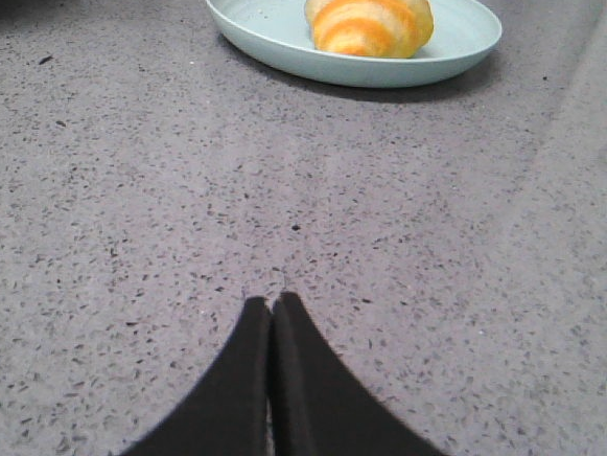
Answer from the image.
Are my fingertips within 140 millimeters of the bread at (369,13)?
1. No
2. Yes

1

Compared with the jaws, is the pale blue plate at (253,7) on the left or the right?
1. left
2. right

1

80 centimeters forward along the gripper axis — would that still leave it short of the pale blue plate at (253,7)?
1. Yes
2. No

2

